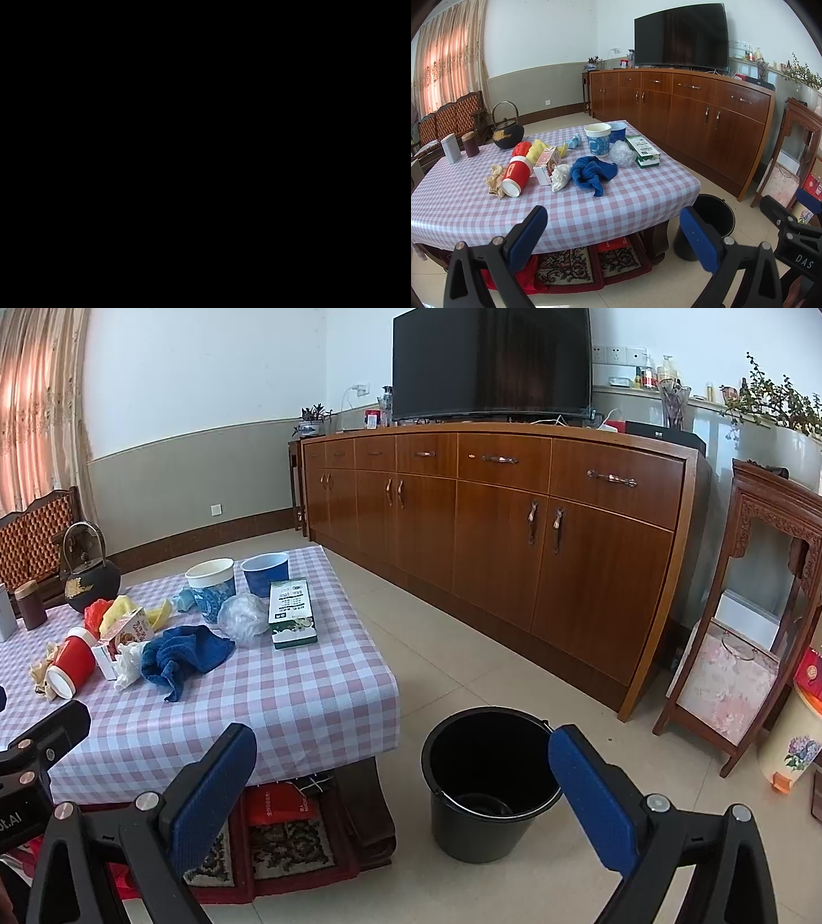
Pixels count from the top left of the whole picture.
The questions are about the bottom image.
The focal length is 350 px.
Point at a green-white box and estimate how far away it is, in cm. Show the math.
Pixel: (291, 607)
Edge pixels: (268, 617), (312, 610)
Size in pixels = √((312 − 268)² + (617 − 610)²) = 45 px
Physical size ≈ 5.3 cm
Depth = focal length × physical size / size in pixels = 350 × 5.3 / 45 = 41.2 cm
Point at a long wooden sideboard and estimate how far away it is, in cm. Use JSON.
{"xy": [511, 535], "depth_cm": 104.3}
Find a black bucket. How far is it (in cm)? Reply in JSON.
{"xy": [486, 794], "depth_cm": 67.4}
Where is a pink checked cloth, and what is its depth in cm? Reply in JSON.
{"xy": [296, 689], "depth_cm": 33.4}
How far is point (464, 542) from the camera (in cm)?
123.7
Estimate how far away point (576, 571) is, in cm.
89.1
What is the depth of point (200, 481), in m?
2.259
